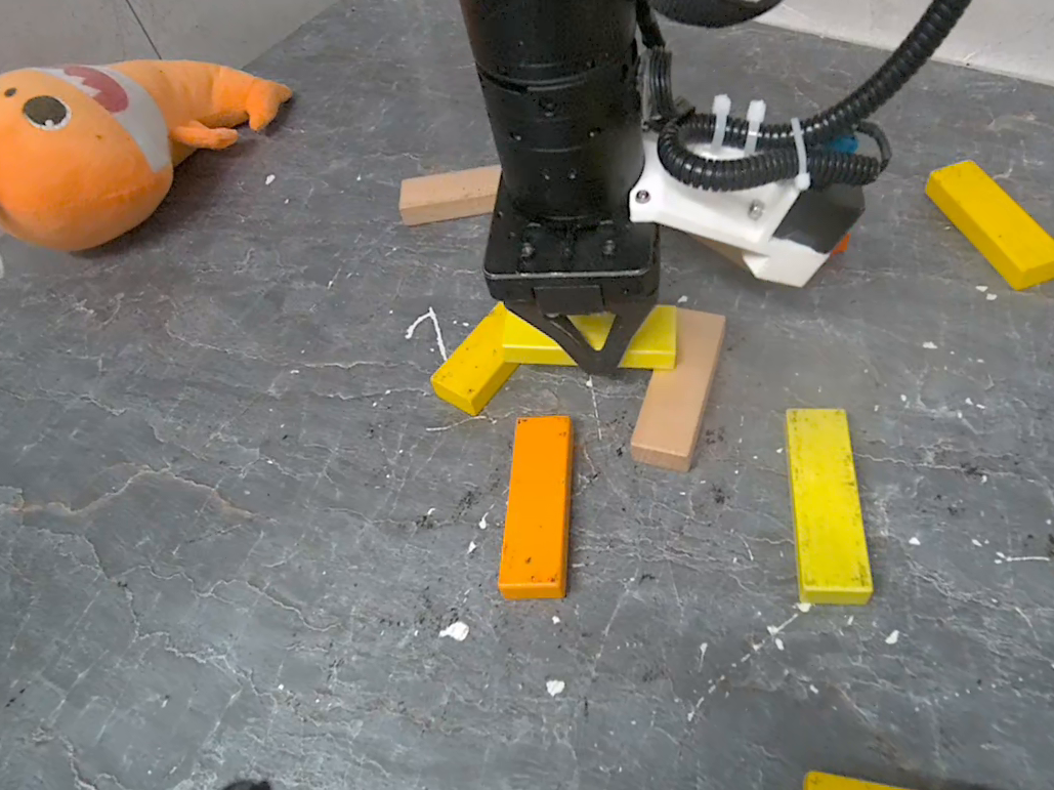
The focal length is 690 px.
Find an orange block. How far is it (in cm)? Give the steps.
Position in the image: (536, 503)
Endpoints: (532, 598), (542, 416)
Span in the image = √((542 - 532)² + (598 - 416)²) = 182 px
True span ≈ 8.7 cm
Distance = focal length × true span / span in the image = 690 × 8.7 / 182 = 33.0 cm
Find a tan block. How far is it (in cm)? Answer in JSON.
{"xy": [682, 391], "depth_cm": 35.3}
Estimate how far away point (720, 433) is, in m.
0.35
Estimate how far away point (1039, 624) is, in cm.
29.0
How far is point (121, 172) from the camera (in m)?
0.44
